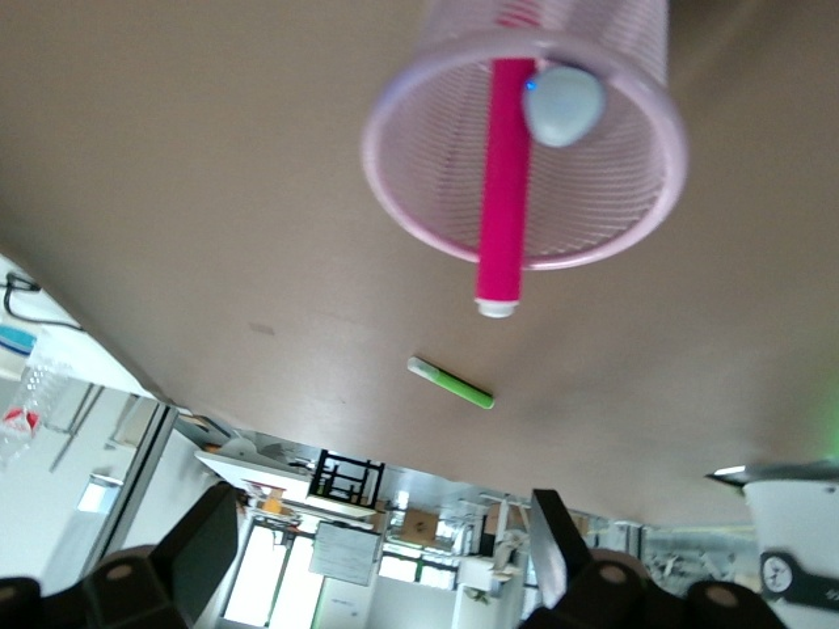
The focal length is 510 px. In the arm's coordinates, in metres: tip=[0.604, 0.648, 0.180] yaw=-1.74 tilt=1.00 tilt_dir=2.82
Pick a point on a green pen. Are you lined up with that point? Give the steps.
Green pen: at (417, 366)
Going straight down, the gripper lands at: (484, 112)
Gap right in the picture ≈ -0.035 m
Gap up in the picture ≈ -0.344 m
Picture right, in the arm's axes = (cos(yaw), sin(yaw)) = (cos(-1.74), sin(-1.74)) = (-0.168, -0.986)
Picture up, in the arm's axes = (-sin(yaw), cos(yaw)) = (0.986, -0.168)
Move = gap right × picture right + gap up × picture up = -0.035 × (-0.168, -0.986) + (-0.344) × (0.986, -0.168) = (-0.333, 0.092) m
New position = tip + move = (0.604, 0.648) + (-0.333, 0.092) = (0.271, 0.740) m
Distance to move = √((-0.333)² + 0.092²) = 0.345 m
Lined up (within 0.02 m)? 0.345 ≥ 0.02, so no
